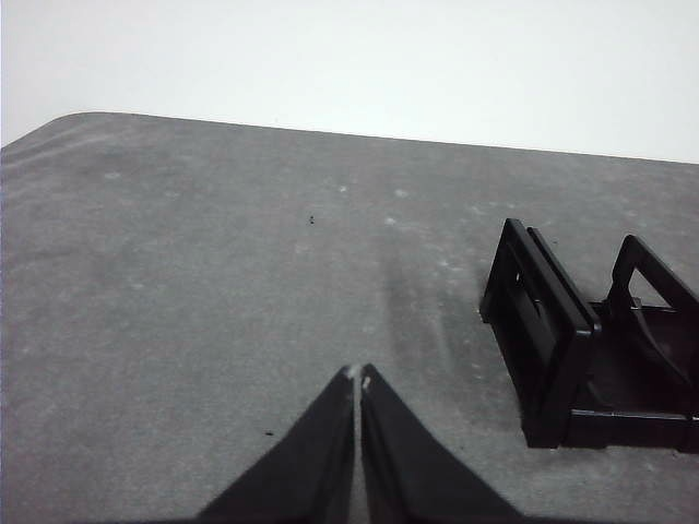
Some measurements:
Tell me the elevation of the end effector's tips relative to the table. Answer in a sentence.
The drop is 12.3cm.
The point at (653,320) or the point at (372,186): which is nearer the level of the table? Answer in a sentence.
It's the point at (372,186).
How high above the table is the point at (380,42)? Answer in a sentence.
Its height is 12.4cm.
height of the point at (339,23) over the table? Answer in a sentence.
It's 14.1cm up.
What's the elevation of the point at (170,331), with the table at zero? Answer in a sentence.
It's 0.0cm up.
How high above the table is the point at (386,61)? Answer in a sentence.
Its height is 10.2cm.
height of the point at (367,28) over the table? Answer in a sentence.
Its height is 13.8cm.
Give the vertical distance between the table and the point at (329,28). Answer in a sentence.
Its height is 13.4cm.
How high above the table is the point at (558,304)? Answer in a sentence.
Its height is 7.6cm.
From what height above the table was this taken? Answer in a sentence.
It's 21.2cm up.
